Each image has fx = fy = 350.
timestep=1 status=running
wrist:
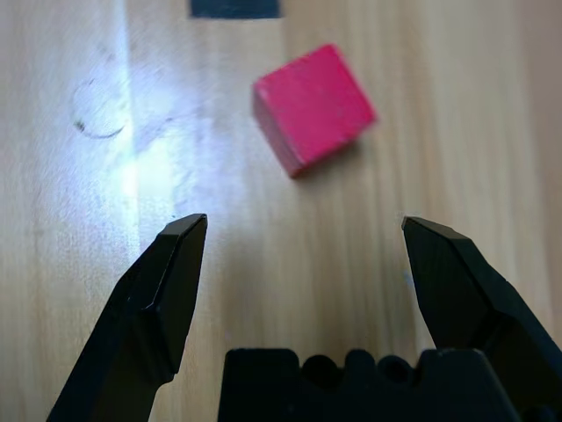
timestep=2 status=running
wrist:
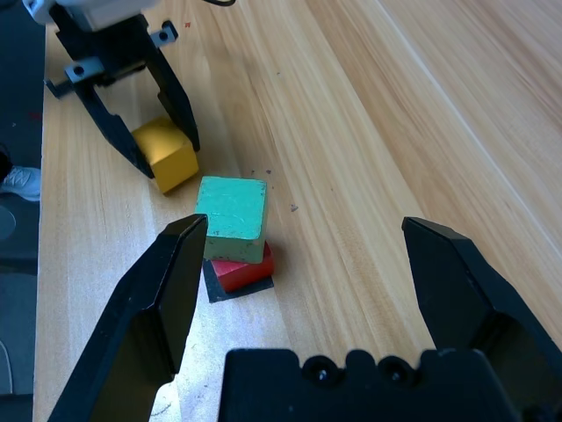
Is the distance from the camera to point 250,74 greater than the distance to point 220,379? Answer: yes
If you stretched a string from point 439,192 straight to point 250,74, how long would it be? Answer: approximately 23.0 cm
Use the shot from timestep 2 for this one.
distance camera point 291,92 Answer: approximately 36.5 cm
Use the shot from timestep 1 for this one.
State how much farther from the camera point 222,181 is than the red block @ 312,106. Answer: approximately 3.2 cm
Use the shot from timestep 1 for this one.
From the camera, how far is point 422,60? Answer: approximately 19.4 cm
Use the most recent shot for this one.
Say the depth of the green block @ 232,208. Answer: approximately 21.3 cm
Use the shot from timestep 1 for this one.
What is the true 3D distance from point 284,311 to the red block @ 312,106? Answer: approximately 9.9 cm
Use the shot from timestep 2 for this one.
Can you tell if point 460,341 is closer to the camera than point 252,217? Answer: yes
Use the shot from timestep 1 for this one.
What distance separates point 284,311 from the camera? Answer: approximately 17.4 cm
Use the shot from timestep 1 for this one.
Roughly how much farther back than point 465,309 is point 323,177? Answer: approximately 9.5 cm
